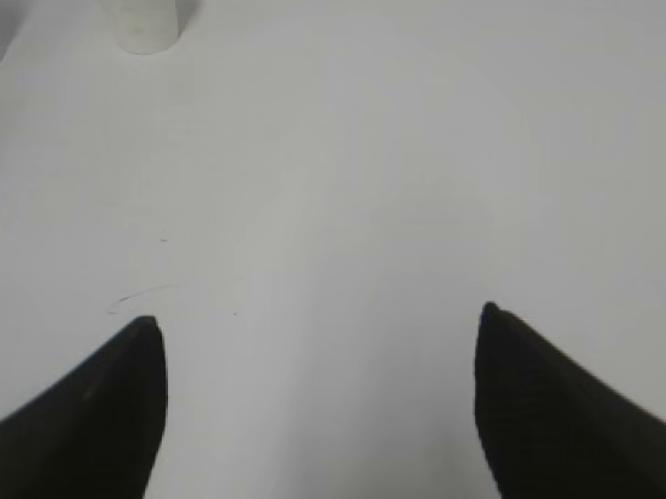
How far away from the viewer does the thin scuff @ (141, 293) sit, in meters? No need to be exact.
about 0.36 meters

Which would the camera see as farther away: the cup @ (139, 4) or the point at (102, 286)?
the cup @ (139, 4)

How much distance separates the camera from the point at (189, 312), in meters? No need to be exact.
about 0.35 meters

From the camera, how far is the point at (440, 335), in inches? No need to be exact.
about 14 inches

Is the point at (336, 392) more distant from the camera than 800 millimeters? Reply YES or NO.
NO

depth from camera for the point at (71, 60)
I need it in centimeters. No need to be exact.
about 47 centimeters

